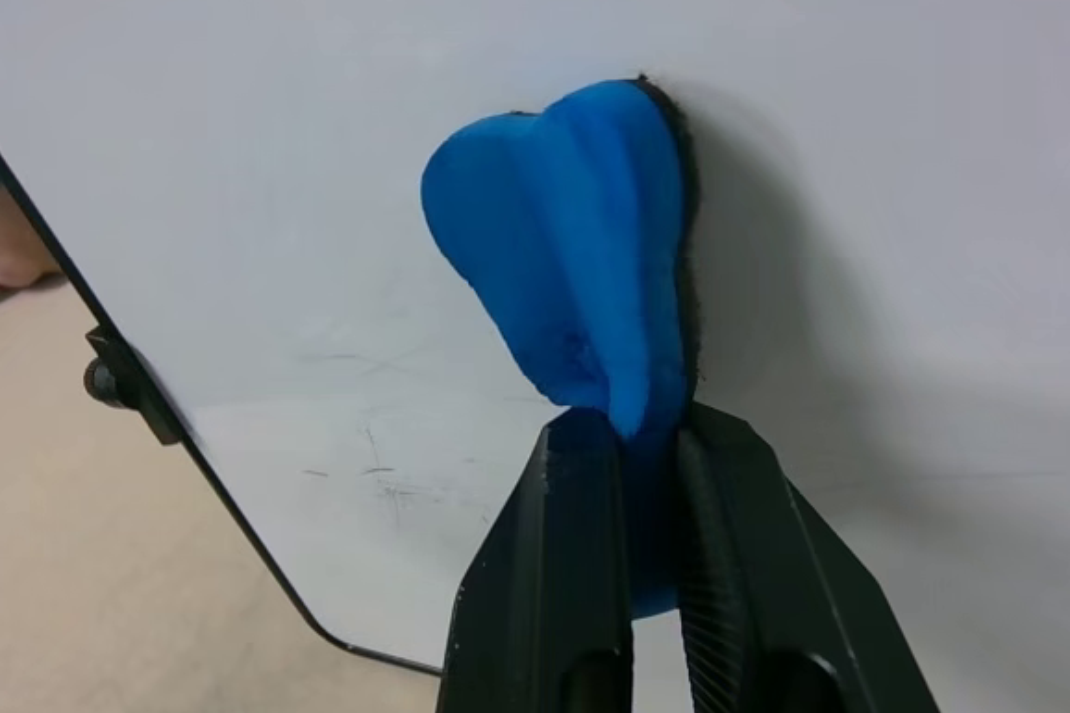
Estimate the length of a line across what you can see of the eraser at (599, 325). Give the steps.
True span ≈ 5.4 cm
Endpoints: (534, 114), (669, 549)
Span in the image = sqrt((669 - 534)^2 + (549 - 114)^2) = 455 px
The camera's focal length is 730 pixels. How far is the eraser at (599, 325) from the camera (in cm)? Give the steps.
Depth = focal length * true span / span in the image = 730 * 5.4 / 455 = 8.7 cm
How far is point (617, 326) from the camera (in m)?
0.09
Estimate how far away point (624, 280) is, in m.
0.08
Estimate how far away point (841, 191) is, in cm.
8.2
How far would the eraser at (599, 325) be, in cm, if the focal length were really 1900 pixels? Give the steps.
Depth = focal length * true span / span in the image = 1900 * 5.4 / 455 = 22.5 cm
